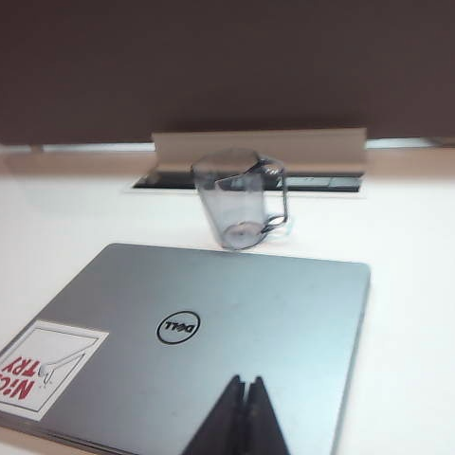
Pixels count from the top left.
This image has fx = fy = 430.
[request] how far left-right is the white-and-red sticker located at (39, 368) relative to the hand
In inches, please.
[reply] About 8.5 in left, I think.
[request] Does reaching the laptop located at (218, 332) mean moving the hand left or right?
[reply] It's left for the laptop located at (218, 332).
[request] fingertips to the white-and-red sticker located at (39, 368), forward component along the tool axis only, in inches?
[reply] 7.6 in more.
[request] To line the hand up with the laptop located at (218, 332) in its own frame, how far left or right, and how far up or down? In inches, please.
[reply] Move 2.3 in left and 7.9 in down.
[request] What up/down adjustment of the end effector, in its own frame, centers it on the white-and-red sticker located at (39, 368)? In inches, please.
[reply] You'd move 8.8 in down.
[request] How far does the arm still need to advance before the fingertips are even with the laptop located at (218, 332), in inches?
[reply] Around 8.5 in to go.
